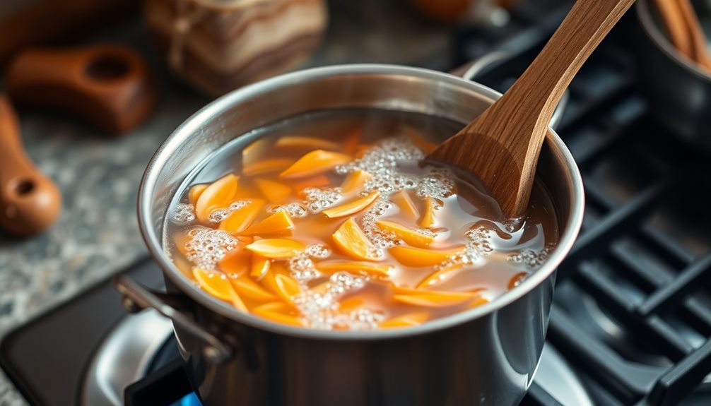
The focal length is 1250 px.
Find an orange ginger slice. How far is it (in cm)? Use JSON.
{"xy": [435, 298], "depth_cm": 56.8}
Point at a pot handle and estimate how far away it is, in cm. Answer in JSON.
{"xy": [167, 310], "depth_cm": 51.3}
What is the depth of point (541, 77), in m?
0.60
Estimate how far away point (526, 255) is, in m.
0.60
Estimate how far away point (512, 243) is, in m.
0.61
